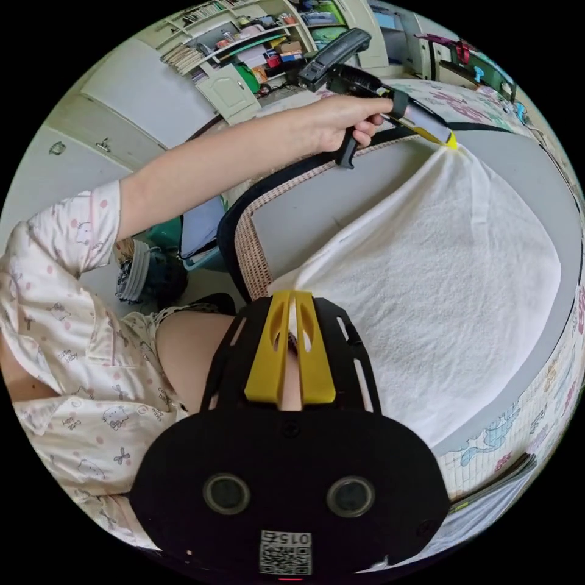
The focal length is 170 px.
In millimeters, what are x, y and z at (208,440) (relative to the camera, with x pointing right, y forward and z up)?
(-26, 39, -44)

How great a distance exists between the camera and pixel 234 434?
0.042m

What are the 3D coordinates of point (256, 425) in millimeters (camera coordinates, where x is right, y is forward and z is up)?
(-12, 45, -40)

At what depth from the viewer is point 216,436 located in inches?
1.62

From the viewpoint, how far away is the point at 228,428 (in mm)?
44

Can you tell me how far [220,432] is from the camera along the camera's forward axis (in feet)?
0.139

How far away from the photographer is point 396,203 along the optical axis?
170 mm

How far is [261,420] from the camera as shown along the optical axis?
0.047m

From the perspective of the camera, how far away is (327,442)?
4.1cm

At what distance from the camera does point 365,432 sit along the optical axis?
0.042 m

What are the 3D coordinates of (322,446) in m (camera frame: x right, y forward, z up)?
(0.009, 0.040, -0.044)

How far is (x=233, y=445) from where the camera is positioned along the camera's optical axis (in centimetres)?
3.9
